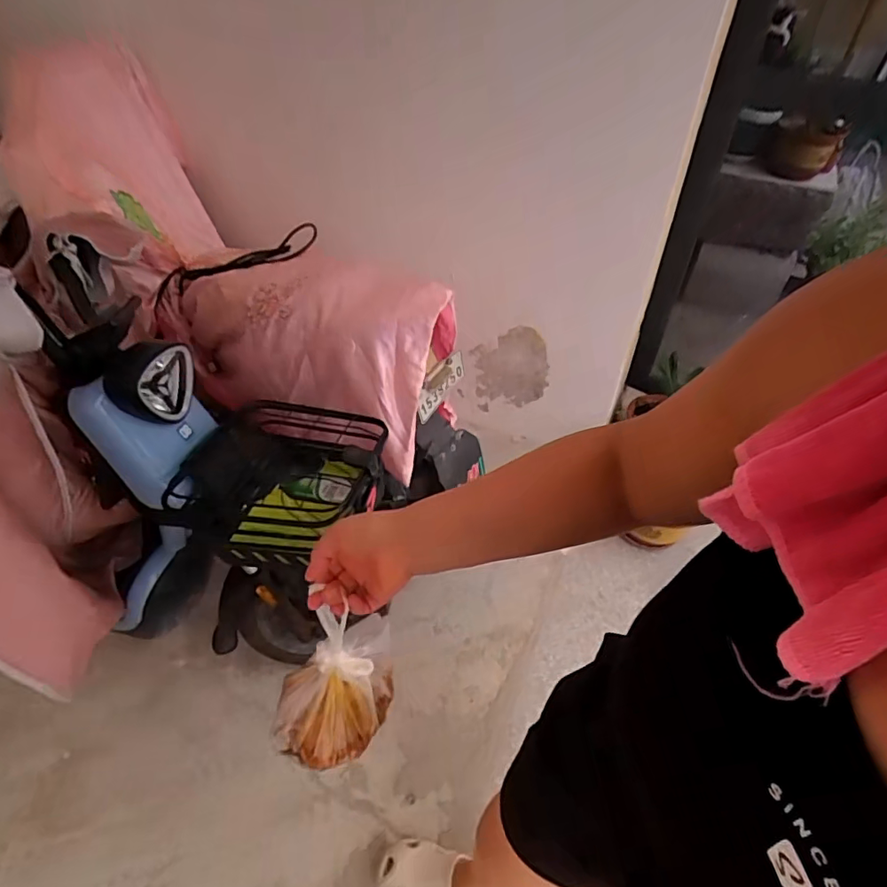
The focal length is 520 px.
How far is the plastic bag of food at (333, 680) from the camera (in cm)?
60.5
